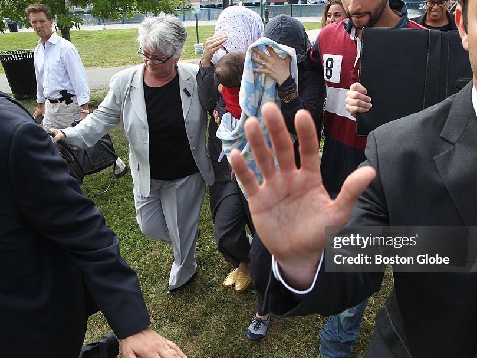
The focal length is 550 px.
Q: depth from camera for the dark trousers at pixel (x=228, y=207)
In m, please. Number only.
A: 3.1
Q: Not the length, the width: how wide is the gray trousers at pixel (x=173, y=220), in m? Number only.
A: 0.4
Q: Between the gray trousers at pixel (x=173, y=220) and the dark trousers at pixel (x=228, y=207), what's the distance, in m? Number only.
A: 0.5
